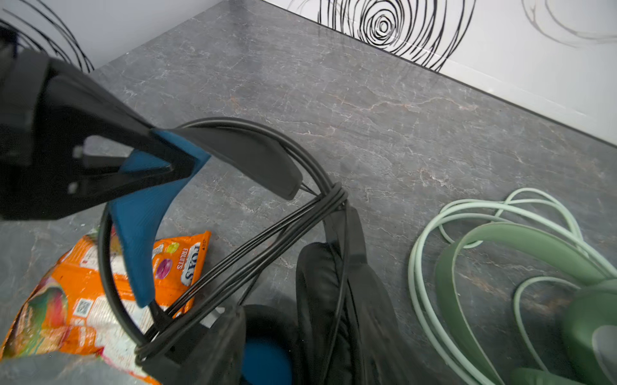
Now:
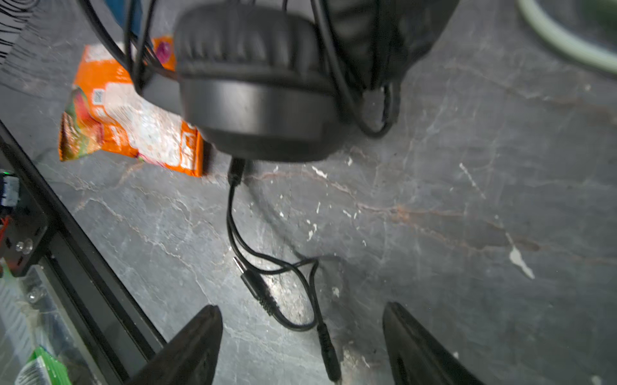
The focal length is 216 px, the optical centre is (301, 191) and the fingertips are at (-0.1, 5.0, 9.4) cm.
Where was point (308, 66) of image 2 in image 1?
out of view
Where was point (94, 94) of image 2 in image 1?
[79, 303]
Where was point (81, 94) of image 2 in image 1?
[61, 298]
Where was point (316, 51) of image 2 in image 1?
out of view
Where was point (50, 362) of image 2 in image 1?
out of view
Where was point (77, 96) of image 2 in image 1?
[56, 299]
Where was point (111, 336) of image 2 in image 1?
out of view
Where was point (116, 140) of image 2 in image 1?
[81, 340]
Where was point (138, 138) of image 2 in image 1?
[111, 346]
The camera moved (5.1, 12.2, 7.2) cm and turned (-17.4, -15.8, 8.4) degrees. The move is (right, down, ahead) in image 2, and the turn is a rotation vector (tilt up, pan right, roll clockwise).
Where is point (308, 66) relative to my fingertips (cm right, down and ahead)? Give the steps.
Match in image 1: out of view, so can't triangulate
Estimated depth: about 7.7 cm
Right of the camera: about 0.2 cm
Down from the camera: about -4.2 cm
From the fingertips = (right, down, depth) - fingertips = (0.2, -4.2, 7.7) - (-0.1, 5.0, 9.4) = (0.3, -9.2, -1.7) cm
Would the fingertips close on that exact spot? no
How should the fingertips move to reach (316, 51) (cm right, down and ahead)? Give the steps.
Match in image 1: out of view, so can't triangulate
Estimated depth: about 7.8 cm
Right of the camera: about 0.5 cm
Down from the camera: about -4.7 cm
From the fingertips = (right, down, depth) - fingertips = (0.5, -4.7, 7.8) - (-0.1, 5.0, 9.4) = (0.6, -9.7, -1.6) cm
Would the fingertips close on that exact spot? no
